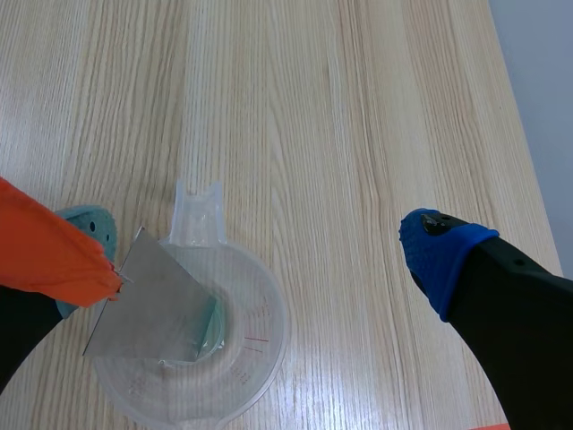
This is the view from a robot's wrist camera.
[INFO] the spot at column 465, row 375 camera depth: 31.3 centimeters
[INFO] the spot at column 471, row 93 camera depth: 42.9 centimeters
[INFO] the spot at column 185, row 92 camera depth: 31.4 centimeters
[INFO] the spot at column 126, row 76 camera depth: 30.2 centimeters
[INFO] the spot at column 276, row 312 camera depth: 19.3 centimeters
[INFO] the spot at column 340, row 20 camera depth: 39.9 centimeters
